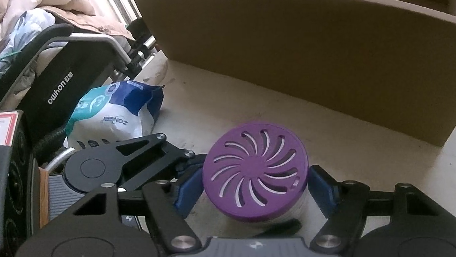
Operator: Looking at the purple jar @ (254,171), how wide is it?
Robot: Best guess: 5.4 cm.
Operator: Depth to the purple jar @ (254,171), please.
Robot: Approximately 11.9 cm.
